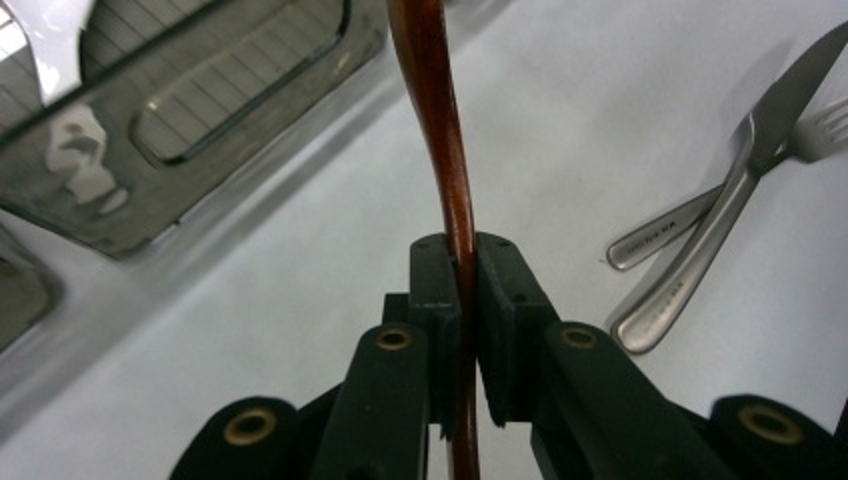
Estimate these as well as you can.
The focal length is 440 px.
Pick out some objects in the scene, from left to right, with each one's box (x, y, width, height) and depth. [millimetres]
gray transparent plastic tray: [0, 0, 388, 258]; 118 mm
white plastic utensil: [6, 0, 122, 214]; 161 mm
silver fork: [606, 96, 242, 174]; 234 mm
silver table knife: [612, 22, 236, 332]; 182 mm

